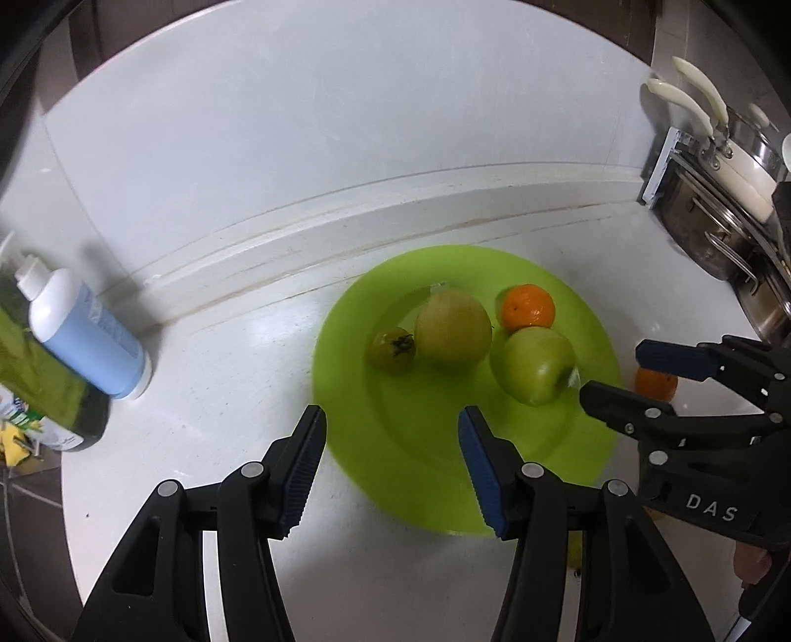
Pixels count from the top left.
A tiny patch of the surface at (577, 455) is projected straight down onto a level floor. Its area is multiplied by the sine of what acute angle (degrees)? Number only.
72
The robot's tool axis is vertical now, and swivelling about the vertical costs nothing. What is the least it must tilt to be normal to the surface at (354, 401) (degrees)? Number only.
14
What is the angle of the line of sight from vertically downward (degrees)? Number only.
36
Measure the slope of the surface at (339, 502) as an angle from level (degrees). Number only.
0
